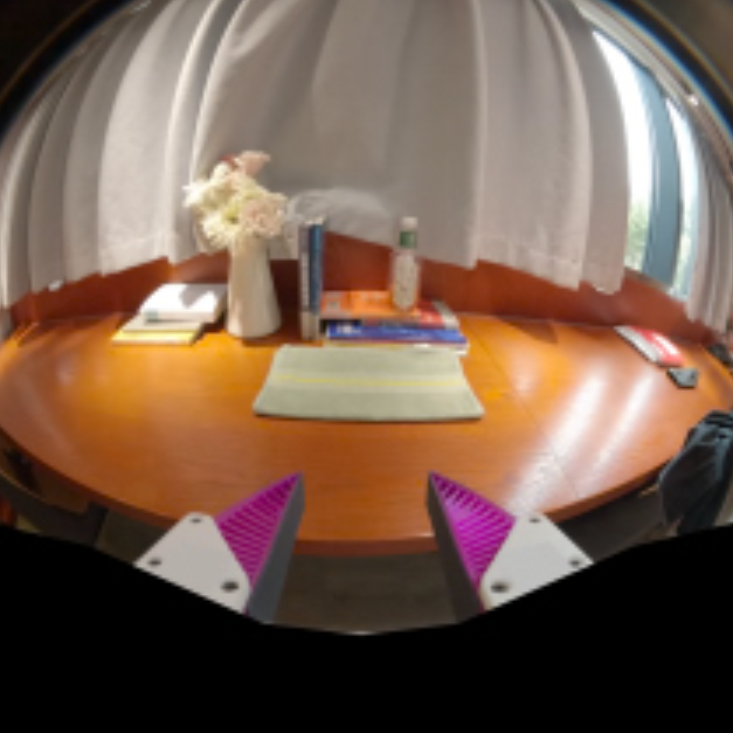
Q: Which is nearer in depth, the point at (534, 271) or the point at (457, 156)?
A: The point at (457, 156).
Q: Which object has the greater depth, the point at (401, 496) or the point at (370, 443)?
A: The point at (370, 443).
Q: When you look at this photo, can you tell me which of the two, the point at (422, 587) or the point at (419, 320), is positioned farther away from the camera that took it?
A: The point at (422, 587).
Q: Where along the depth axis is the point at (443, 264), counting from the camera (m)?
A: 0.740 m.
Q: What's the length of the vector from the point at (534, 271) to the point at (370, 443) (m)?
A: 0.576 m.
